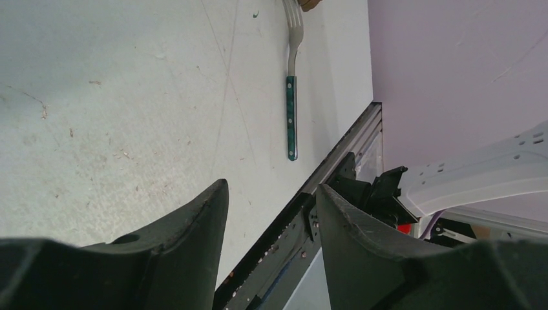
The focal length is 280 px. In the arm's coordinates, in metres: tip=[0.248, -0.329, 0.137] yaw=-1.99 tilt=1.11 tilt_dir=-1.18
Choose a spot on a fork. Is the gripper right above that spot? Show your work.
Fork: pixel (293, 45)
Where the gripper would land: (144, 162)
Error right in the image ≈ 0.204 m
Error up in the image ≈ 0.122 m
Image right, in the arm's axes = (cos(yaw), sin(yaw)) = (cos(-1.99), sin(-1.99)) = (-0.407, -0.913)
Image up, in the arm's axes = (-sin(yaw), cos(yaw)) = (0.913, -0.407)
Move = error right × image right + error up × image up = 0.204 × (-0.407, -0.913) + 0.122 × (0.913, -0.407) = (0.028, -0.236) m
Target = tip + move = (0.248, -0.329) + (0.028, -0.236) = (0.276, -0.565) m
Distance to move = √(0.028² + (-0.236)²) = 0.238 m
Lined up (within 0.02 m)? 0.238 ≥ 0.02, so no
